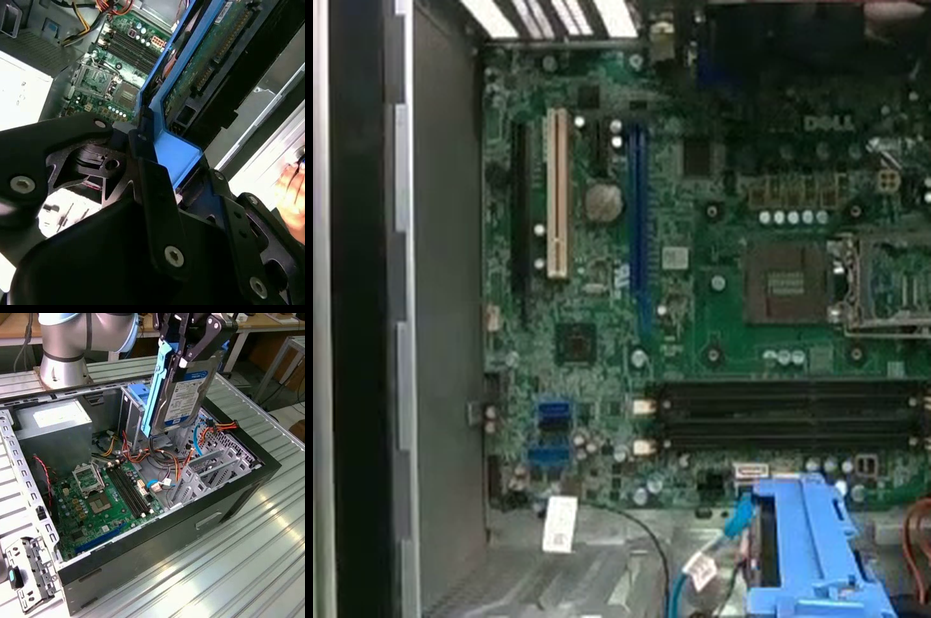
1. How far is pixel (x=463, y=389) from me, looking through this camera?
442 mm
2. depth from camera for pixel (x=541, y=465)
456 mm
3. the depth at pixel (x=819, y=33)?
336 mm
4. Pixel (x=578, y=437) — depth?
445 mm
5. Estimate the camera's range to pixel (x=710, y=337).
448 mm
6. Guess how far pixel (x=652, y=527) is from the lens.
455 mm
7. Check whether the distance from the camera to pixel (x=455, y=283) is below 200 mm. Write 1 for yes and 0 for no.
0
